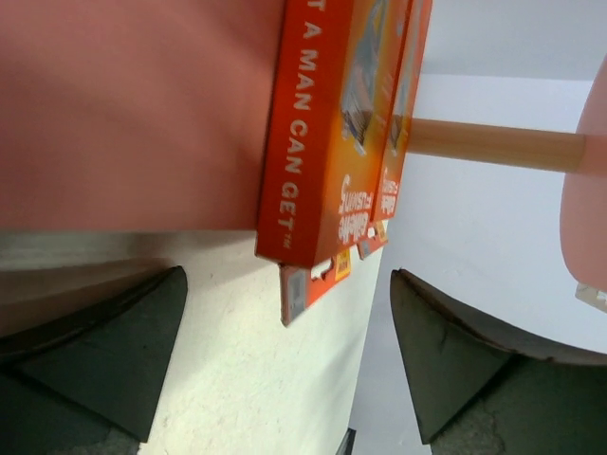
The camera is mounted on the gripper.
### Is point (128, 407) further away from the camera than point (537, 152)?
No

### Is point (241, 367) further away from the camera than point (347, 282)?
No

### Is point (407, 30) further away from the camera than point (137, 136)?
Yes

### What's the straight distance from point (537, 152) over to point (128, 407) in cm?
30.4 centimeters

